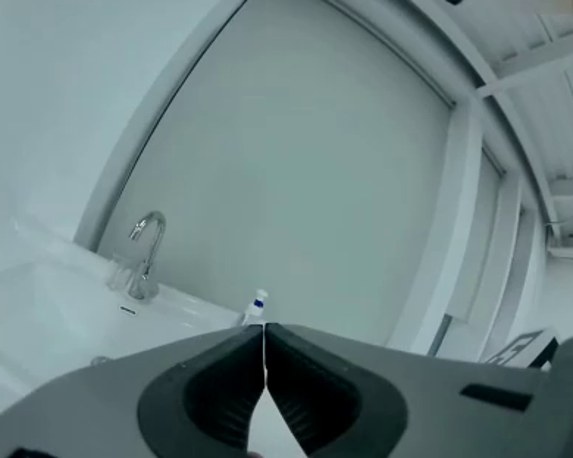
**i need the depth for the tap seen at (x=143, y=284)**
I'd estimate 21.0 inches.

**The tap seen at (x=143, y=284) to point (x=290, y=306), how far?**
Around 24.6 inches, point to point.

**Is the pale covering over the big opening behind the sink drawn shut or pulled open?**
Drawn shut

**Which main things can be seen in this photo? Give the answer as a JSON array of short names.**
["sink", "faucet", "bottle with a white top and blue band", "pale blind or panel", "white frames", "ceiling beams", "gripper"]

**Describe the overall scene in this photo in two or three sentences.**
A wide-angle view from behind a gripper looks toward a white sink area with a shiny metal fixture. Behind it is a tall window-like opening covered by a plain pale panel or blind, with more framed openings to the right. The ceiling at the upper right is white with exposed beams, and the whole image has a cool bluish-green tint.

